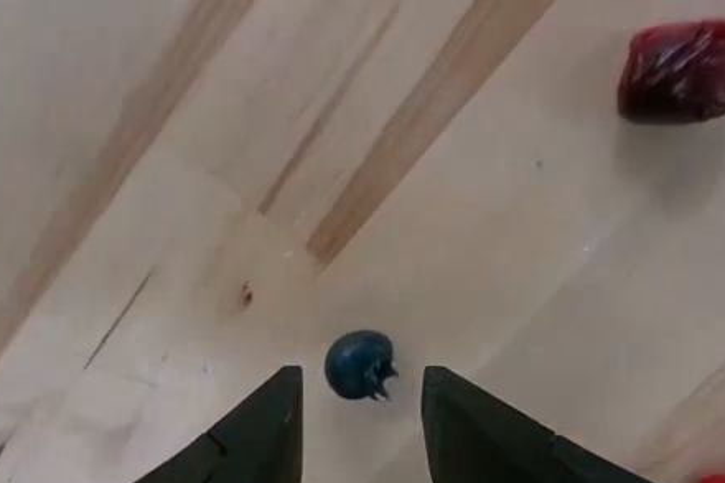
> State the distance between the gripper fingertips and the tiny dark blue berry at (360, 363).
0.7 centimeters
